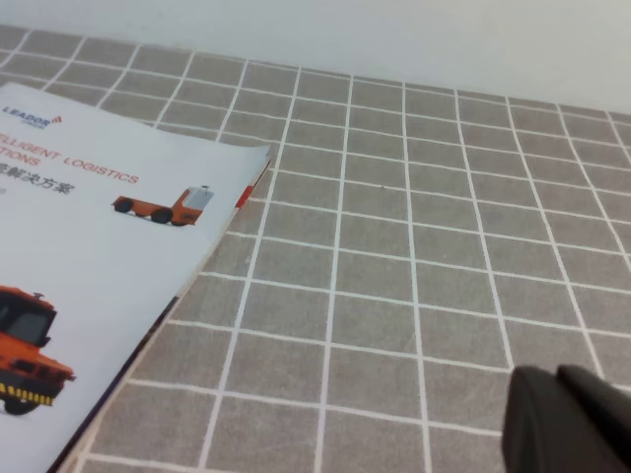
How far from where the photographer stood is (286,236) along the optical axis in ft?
1.117

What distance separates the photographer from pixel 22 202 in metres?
0.327

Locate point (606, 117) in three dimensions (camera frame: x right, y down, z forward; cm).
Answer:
(25.6, -11.5, 51.3)

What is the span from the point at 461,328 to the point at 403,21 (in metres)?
0.275

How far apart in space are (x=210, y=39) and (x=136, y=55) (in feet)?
0.197

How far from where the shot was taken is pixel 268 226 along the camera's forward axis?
1.128 ft

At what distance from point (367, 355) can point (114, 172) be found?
18.7 centimetres

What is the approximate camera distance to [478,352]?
0.297 metres

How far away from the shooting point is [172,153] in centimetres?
38.2

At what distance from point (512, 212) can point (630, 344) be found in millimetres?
111

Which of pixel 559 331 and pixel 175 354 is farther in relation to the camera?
pixel 559 331

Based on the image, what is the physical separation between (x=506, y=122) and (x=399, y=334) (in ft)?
0.850

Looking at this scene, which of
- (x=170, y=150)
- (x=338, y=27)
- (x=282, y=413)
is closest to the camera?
(x=282, y=413)

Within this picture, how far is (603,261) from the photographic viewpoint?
367mm

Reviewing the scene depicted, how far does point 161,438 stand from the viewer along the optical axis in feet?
0.783

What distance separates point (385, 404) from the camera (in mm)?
266

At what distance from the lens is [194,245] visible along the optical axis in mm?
322

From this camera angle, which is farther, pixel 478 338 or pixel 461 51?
pixel 461 51

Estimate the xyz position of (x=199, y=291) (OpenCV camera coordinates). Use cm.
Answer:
(-5.3, 1.9, 29.9)

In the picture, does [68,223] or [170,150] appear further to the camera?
[170,150]

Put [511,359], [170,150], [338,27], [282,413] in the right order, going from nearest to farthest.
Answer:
[282,413]
[511,359]
[170,150]
[338,27]

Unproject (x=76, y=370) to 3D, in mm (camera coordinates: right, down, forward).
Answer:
(-97, 49, 255)

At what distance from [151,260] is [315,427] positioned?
122 millimetres
